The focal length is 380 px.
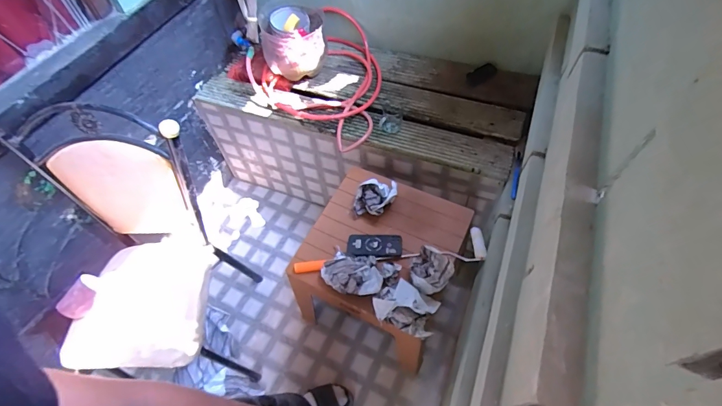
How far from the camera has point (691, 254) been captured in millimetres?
216

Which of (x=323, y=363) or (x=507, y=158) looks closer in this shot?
(x=507, y=158)

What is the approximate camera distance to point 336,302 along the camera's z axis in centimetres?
115.6

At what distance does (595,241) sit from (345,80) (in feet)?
4.119

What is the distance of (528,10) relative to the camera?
4.339ft

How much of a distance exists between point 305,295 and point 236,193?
867mm

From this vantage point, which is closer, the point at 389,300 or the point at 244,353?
the point at 389,300

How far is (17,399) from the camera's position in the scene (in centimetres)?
30.2

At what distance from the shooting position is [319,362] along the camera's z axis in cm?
147.9

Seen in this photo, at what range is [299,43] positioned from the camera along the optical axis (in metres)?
1.423

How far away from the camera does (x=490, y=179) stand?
1.281 metres

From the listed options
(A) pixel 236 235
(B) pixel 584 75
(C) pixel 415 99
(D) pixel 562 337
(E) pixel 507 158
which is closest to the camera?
(D) pixel 562 337

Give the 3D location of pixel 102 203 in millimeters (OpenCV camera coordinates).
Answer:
(-700, 2, 1038)

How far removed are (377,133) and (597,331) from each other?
105.1cm

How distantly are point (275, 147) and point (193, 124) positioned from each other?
331mm

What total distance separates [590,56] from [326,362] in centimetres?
130.4

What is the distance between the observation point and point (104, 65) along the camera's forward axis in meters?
1.108

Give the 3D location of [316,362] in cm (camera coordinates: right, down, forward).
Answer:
(-17.1, 61.6, 148.2)

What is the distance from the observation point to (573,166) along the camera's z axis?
1.755 ft

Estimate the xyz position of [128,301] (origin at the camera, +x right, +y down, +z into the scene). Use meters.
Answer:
(-0.656, 0.278, 1.082)

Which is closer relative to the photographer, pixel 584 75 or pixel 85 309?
pixel 584 75

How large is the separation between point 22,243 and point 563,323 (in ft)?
4.359

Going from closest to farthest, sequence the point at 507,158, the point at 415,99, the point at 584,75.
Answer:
1. the point at 584,75
2. the point at 507,158
3. the point at 415,99
